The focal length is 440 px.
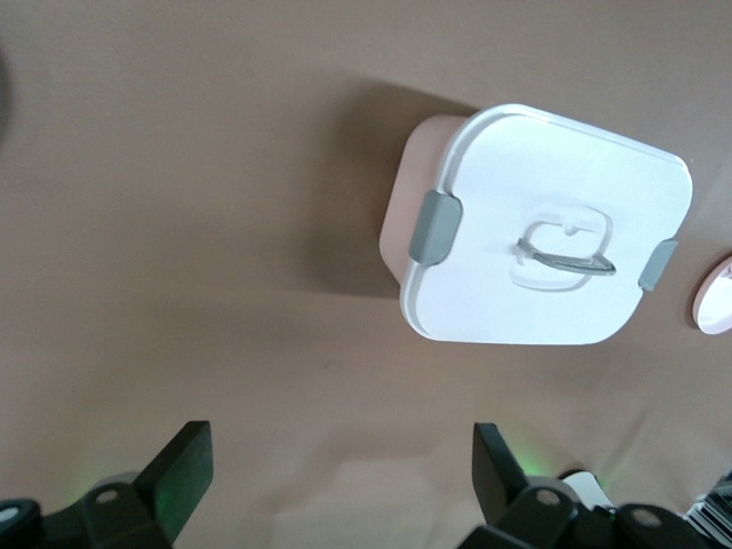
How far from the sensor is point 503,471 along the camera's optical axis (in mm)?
117

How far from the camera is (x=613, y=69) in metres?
0.56

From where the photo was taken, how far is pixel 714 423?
1119 millimetres

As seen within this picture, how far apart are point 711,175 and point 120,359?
2.948ft

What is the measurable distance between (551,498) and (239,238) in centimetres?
44.4

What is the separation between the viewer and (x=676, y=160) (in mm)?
459

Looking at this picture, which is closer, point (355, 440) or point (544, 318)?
point (544, 318)

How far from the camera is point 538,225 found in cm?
43.2

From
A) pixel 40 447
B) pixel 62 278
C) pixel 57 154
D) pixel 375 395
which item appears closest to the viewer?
pixel 57 154

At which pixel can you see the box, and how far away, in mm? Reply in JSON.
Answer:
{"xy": [549, 240], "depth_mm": 443}

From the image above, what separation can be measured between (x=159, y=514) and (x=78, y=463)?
558mm

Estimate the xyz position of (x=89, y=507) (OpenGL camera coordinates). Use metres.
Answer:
(-0.064, -0.052, -0.101)

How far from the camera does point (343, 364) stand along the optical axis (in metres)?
0.62

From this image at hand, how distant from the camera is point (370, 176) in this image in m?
0.51

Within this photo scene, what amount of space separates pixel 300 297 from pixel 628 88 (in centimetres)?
50.8

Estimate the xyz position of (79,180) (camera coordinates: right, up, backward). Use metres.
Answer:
(-0.275, 0.094, -0.416)

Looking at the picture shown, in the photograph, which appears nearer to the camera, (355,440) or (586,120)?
(586,120)

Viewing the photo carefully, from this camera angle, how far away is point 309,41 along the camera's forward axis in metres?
0.43
